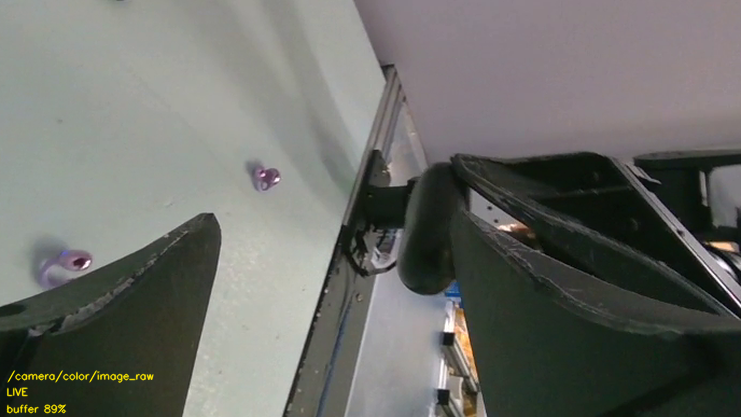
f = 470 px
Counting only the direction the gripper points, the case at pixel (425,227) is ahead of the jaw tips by 1.8 cm.
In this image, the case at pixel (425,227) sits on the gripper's right.
